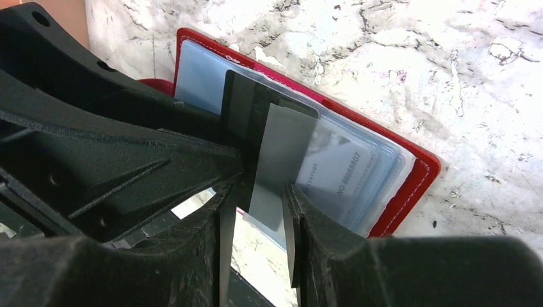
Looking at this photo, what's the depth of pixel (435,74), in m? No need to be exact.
about 0.10 metres

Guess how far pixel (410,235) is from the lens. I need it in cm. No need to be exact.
about 13 centimetres

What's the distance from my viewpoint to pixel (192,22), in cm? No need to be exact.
about 16 centimetres

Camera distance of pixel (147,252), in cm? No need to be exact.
about 6 centimetres

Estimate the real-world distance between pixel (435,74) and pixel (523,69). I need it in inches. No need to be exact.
about 1 inch

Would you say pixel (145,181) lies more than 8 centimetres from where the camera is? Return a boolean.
true

